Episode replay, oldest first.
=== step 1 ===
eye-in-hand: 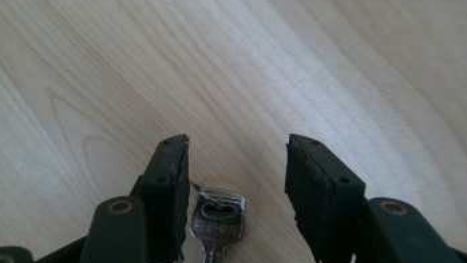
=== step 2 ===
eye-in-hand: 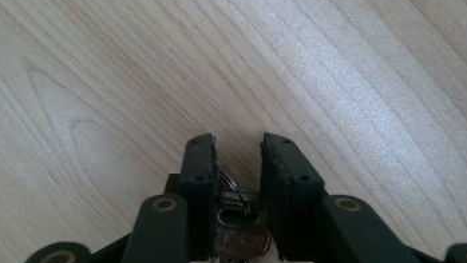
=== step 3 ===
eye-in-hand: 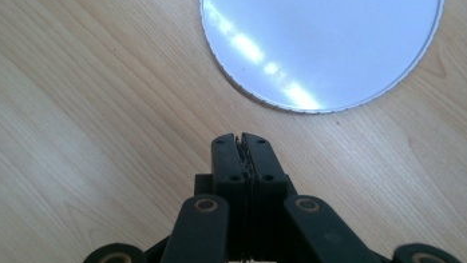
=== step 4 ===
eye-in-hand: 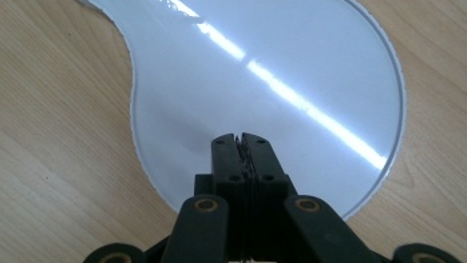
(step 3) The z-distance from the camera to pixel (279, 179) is 8.3 centimeters.
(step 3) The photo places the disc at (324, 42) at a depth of 21.8 centimeters.
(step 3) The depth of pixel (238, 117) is 22.9 centimeters.
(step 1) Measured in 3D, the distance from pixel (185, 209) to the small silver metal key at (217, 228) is 4.4 centimeters.
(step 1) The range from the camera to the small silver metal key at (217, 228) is 13.0 centimeters.
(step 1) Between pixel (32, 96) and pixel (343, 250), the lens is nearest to pixel (343, 250).
